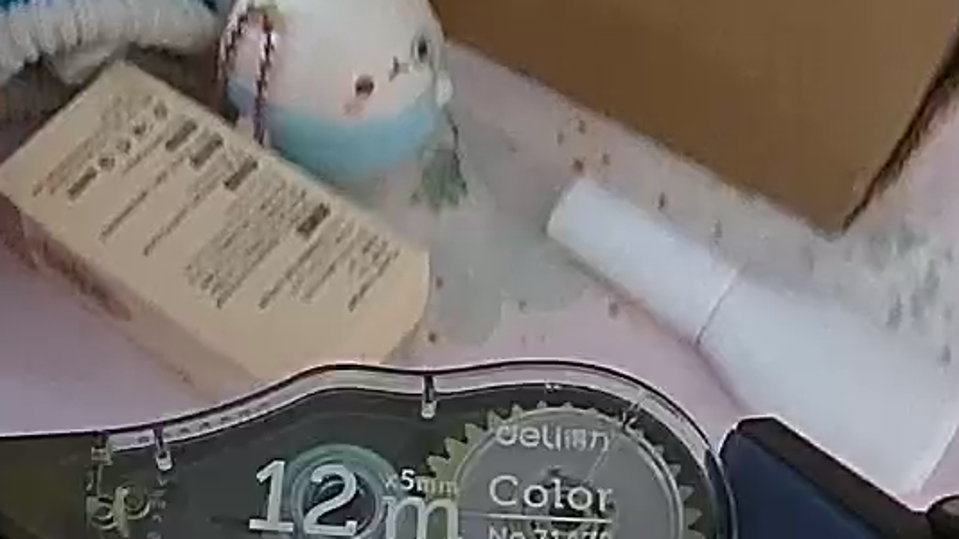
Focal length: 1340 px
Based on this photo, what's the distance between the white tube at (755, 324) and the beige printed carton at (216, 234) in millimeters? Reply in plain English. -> It comes to 105 mm.
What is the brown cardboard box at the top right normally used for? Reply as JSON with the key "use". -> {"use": "packing and storing things"}
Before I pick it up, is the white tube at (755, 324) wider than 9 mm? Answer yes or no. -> Yes
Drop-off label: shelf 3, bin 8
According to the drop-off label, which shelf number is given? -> The label gives shelf 3.
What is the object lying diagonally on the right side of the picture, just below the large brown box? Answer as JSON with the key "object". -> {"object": "white tube"}
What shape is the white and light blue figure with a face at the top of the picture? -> Round, like a ball
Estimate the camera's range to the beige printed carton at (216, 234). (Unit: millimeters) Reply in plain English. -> Close to 247 mm.
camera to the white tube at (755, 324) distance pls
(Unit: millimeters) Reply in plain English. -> The white tube at (755, 324) sits about 249 mm away.
